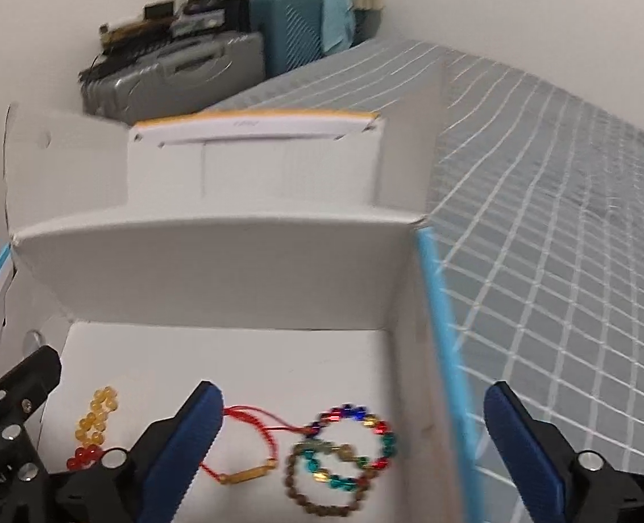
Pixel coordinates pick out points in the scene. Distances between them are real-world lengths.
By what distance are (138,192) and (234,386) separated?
1.039ft

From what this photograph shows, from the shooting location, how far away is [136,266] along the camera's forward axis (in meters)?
0.240

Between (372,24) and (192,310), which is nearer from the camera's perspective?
(192,310)

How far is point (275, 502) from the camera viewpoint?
196 mm

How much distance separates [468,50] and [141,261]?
3.831 feet

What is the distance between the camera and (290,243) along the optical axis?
0.224 metres

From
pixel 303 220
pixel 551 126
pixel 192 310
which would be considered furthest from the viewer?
pixel 551 126

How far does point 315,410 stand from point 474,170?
0.461 meters

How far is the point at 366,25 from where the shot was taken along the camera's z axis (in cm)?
109.3

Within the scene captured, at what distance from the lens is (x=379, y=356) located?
0.275m

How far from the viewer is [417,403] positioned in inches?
7.62

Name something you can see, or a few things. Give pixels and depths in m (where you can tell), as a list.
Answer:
- multicolour bead bracelet (357, 449)
- grey checked bedspread (604, 275): 0.354 m
- brown bead bracelet (320, 483)
- red cord bracelet (246, 449)

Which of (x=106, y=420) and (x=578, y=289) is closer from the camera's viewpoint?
(x=106, y=420)

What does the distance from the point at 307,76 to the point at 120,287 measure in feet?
2.442

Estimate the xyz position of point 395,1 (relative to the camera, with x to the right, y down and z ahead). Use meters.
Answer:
(0.225, -0.930, 0.968)

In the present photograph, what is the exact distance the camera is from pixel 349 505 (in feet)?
0.635

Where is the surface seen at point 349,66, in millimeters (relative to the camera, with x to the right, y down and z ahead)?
(63, -536, 853)

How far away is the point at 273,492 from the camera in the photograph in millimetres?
201
